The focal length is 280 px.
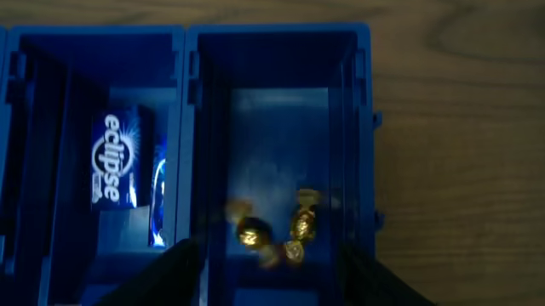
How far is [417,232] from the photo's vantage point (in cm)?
21.5

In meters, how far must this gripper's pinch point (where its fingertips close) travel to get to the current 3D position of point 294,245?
0.11

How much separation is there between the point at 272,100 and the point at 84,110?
138 millimetres

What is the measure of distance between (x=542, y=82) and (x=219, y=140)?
26.5 cm

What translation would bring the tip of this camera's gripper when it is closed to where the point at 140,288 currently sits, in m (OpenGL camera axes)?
(-0.030, 0.001, 0.037)

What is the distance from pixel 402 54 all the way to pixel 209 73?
0.16 meters

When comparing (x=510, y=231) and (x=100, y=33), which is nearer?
(x=100, y=33)

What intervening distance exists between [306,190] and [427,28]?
0.17 meters

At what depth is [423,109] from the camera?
226 millimetres

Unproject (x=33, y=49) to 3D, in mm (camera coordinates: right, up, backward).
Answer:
(-140, 63, -164)

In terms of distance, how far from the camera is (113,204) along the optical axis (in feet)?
0.65

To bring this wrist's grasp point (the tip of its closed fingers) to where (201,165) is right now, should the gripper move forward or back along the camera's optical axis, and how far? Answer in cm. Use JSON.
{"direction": "forward", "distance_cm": 5.7}

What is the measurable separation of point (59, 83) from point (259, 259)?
0.602 feet

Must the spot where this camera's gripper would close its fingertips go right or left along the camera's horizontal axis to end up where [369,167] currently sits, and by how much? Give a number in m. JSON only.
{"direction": "right", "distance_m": 0.049}

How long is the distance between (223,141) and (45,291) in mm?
145

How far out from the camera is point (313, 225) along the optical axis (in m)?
0.21

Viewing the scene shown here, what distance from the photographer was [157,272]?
0.227ft

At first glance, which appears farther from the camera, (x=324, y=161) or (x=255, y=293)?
(x=324, y=161)

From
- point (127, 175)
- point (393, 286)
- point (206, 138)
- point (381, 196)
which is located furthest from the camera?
point (381, 196)

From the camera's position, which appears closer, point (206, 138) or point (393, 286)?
point (393, 286)

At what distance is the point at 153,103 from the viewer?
22.6cm

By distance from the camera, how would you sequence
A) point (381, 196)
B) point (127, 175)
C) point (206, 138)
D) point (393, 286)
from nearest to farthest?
point (393, 286) < point (206, 138) < point (127, 175) < point (381, 196)

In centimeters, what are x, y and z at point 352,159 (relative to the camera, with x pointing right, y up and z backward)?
(4.5, -0.2, -15.4)

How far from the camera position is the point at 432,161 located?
0.726ft

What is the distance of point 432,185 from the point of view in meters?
0.22

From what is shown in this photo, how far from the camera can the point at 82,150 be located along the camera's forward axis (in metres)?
0.20

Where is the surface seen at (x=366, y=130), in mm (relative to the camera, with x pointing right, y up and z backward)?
(48, 13, -141)
